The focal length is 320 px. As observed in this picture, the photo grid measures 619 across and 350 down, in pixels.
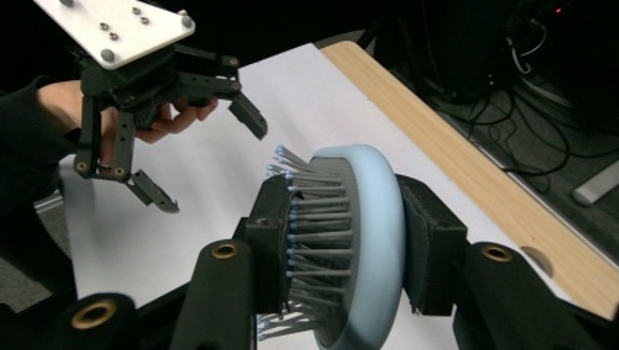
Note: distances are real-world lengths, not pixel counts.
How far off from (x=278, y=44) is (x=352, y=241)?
1.247 metres

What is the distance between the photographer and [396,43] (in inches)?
60.01

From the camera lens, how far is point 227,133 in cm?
52.6

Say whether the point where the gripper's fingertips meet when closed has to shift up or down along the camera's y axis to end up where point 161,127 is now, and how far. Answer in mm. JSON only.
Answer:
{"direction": "up", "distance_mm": 52}

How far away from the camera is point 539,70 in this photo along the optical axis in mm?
1575

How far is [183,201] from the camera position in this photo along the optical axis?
45.3cm

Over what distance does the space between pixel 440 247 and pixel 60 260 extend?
68.9 centimetres

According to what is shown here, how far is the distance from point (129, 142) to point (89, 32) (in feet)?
0.242

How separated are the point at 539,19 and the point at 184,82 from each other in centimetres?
168.3

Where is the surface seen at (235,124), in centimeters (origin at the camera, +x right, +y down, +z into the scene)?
(-12.4, -8.5, 53.7)

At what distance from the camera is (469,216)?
1.409 ft

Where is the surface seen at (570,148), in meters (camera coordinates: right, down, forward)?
(1.137, -0.117, 1.371)

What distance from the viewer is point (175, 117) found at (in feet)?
1.002

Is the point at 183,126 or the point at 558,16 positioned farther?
the point at 558,16

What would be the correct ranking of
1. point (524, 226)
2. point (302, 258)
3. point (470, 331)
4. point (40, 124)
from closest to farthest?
point (470, 331)
point (302, 258)
point (40, 124)
point (524, 226)

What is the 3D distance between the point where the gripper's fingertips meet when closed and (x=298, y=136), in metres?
0.413

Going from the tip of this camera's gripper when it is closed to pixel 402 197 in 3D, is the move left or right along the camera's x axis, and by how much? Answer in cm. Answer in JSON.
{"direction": "right", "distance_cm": 1.7}

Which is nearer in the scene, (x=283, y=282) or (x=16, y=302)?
(x=283, y=282)

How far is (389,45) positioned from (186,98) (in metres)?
1.455

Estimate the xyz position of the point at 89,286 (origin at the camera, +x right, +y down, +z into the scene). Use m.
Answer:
(-0.269, 0.138, 0.387)

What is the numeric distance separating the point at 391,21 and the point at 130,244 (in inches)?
56.11

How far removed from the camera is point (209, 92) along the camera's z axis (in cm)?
26.2

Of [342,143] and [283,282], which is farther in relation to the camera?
[342,143]

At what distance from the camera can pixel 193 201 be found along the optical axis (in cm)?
45.3

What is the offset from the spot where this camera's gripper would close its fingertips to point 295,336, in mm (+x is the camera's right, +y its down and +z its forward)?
(-24, 172, 237)

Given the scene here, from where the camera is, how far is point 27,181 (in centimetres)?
31.4

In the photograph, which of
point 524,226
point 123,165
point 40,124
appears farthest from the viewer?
point 524,226
